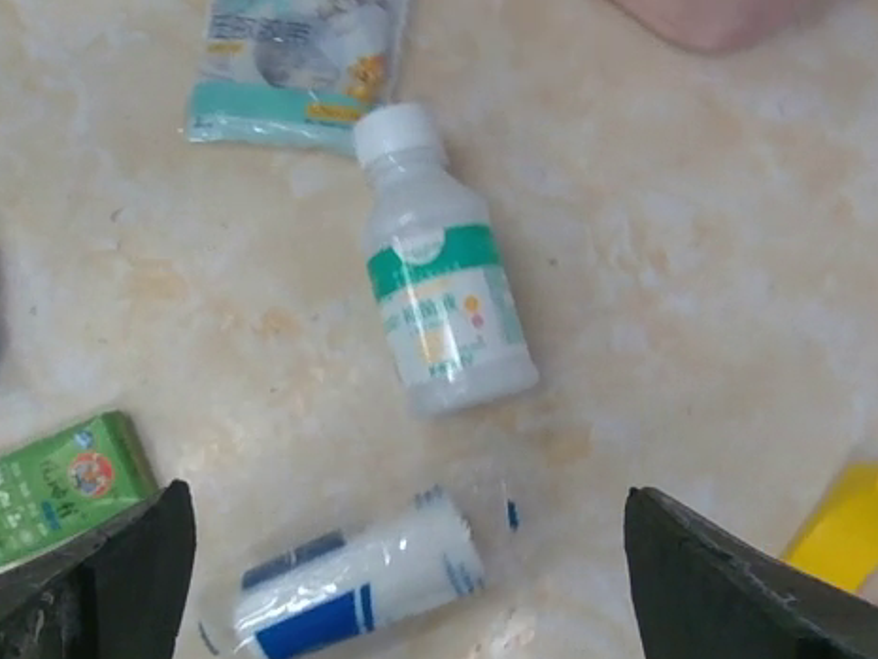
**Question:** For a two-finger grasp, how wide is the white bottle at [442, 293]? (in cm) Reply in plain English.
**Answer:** Somewhere near 4.1 centimeters.

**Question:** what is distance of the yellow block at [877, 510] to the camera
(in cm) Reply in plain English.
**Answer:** That's 27.4 centimeters.

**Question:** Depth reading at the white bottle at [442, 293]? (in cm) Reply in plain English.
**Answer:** 25.1 centimeters from the camera.

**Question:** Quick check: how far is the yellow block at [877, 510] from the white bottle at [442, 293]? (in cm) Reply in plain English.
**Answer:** Somewhere around 16.4 centimeters.

